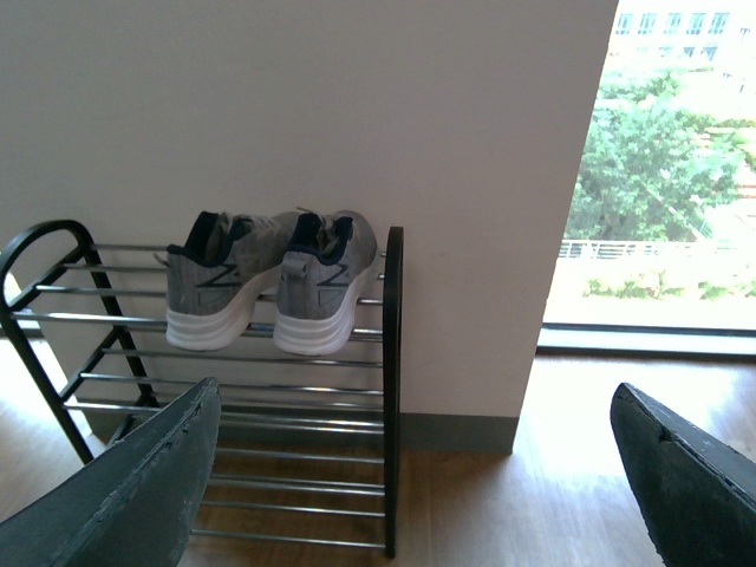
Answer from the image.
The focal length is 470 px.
Let's figure out how wide the grey sneaker seen at (319, 294) is. (Unit: centimeters)
8.2 cm
Quick one: depth of the grey sneaker seen at (319, 294) (centimeters)?
44.6 cm
What is the real-world size of the grey sneaker seen at (319, 294) at its longest (centimeters)?
15.2 cm
